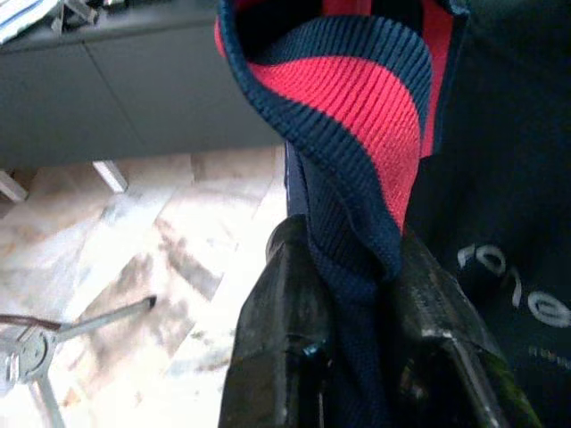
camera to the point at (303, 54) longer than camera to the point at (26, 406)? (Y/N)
N
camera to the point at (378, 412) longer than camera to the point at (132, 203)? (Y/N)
N
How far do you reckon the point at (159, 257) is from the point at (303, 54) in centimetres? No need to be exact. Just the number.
106
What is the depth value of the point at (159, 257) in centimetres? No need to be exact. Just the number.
103
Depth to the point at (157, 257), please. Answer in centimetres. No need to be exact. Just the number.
103
